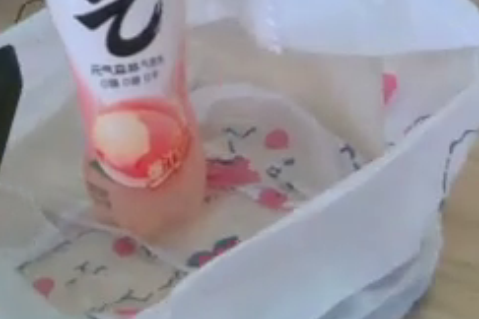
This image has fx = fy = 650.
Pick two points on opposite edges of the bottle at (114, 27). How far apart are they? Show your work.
Real size: about 5.5 cm
Edges: (63, 38), (184, 13)
Apparent size = sqrt((184 - 63)^2 + (38 - 13)^2) = 124 px
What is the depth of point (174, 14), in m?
0.291
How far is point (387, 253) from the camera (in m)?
0.242
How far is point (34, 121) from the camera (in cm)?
40.2
